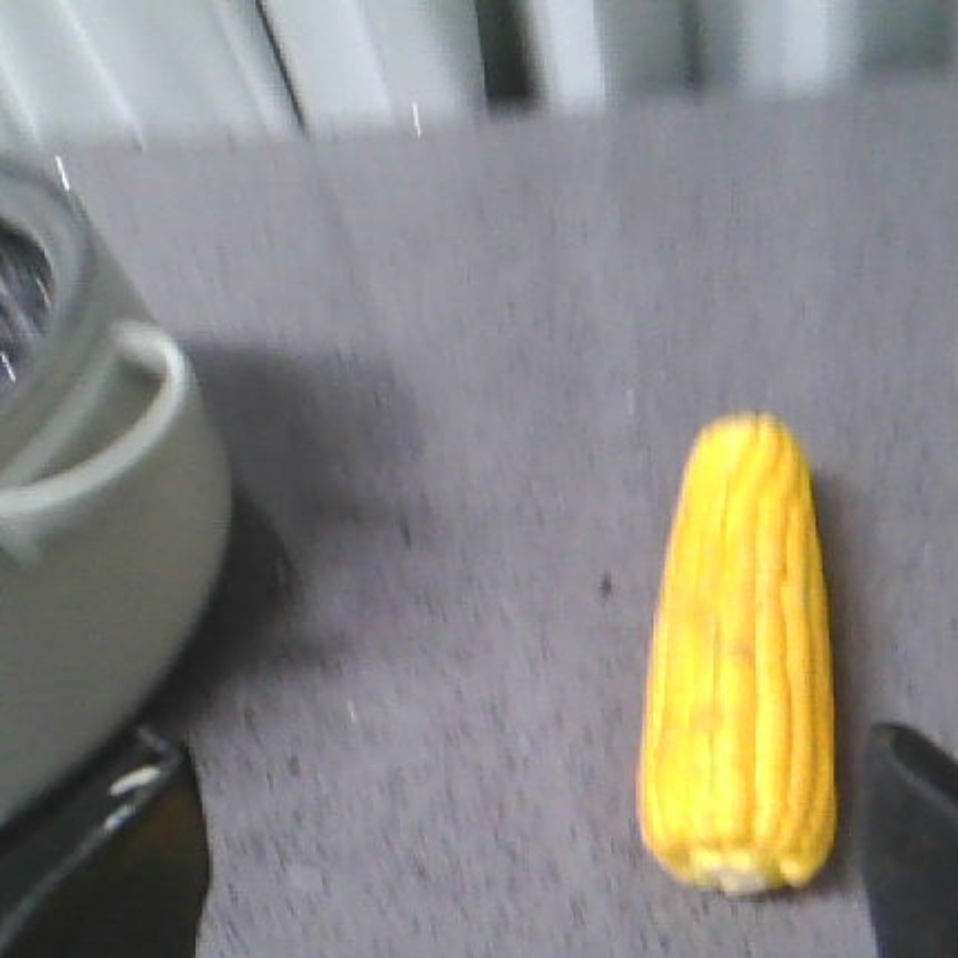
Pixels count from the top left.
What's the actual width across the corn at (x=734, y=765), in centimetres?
4.9 centimetres
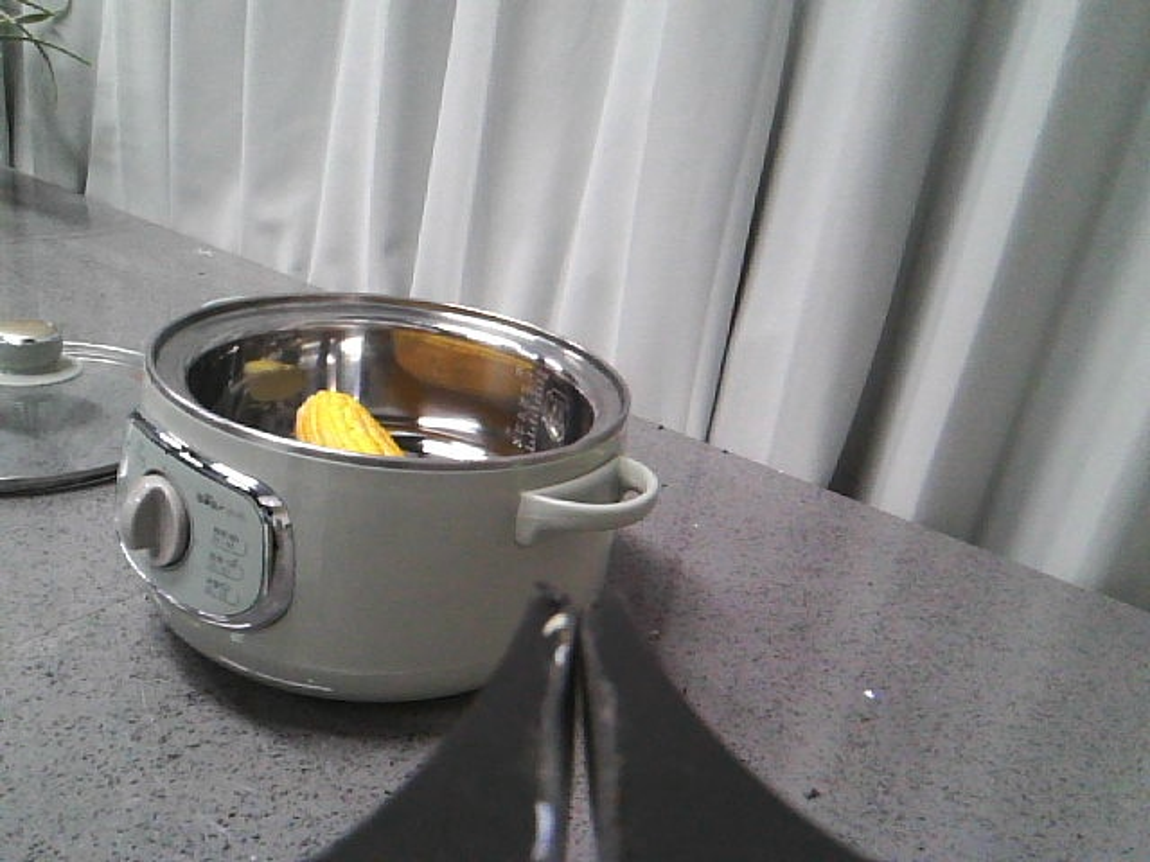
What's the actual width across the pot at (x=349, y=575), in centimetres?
22.2 centimetres
